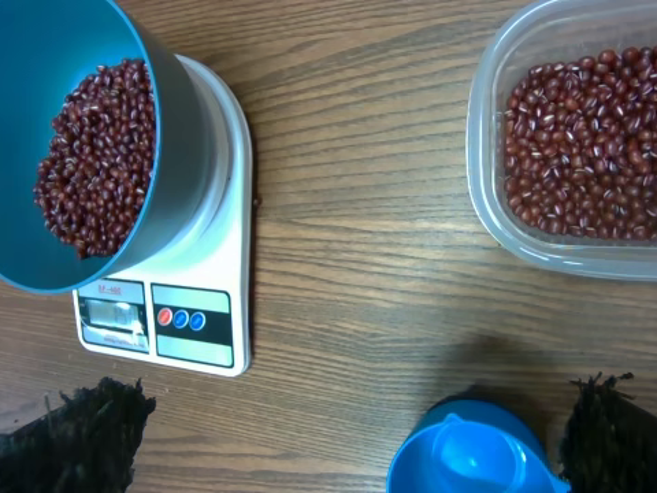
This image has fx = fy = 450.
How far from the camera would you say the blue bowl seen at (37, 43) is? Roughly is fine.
27 centimetres
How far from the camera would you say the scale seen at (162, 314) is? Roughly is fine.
32 centimetres
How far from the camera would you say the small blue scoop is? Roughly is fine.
27 centimetres
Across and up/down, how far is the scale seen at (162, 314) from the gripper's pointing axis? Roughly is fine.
left 14 centimetres and down 11 centimetres
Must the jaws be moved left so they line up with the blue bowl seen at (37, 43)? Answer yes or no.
yes
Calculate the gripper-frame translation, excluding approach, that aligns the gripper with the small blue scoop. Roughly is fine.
right 7 centimetres and down 15 centimetres
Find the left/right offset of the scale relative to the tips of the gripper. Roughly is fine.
left 14 centimetres
